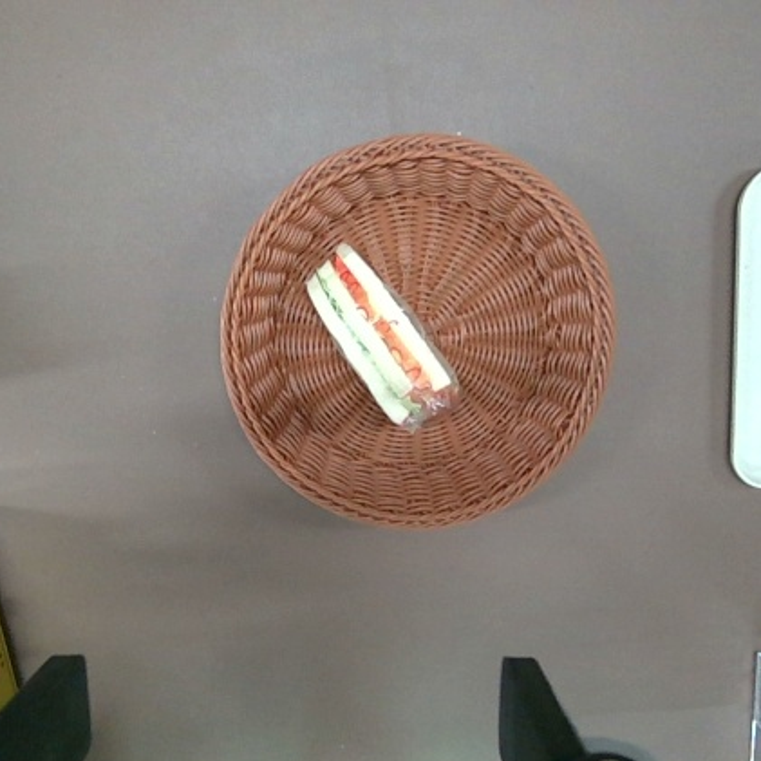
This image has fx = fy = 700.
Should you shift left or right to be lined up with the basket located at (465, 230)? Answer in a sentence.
Relative to the gripper, the basket located at (465, 230) is on the right.
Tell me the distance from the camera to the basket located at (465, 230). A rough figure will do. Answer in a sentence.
The z-distance from the camera to the basket located at (465, 230) is 0.54 metres.
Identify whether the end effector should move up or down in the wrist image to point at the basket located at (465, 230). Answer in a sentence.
As shown by the wrist cam, the gripper reaches the basket located at (465, 230) in aim by moving up.
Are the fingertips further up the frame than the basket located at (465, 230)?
No.
